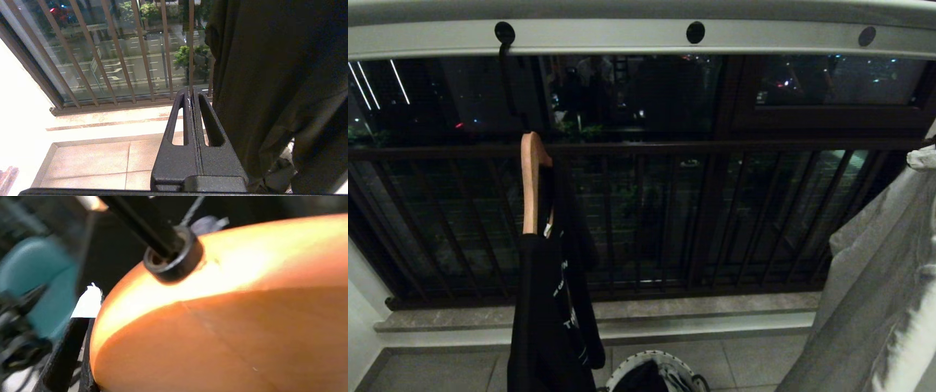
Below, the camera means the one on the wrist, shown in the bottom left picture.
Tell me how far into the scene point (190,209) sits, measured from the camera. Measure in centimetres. 57.3 centimetres
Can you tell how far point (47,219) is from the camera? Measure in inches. 63.6 inches
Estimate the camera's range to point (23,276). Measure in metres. 1.472 metres
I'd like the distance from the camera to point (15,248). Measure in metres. 1.491 metres
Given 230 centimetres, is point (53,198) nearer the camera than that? yes
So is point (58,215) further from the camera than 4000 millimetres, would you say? no
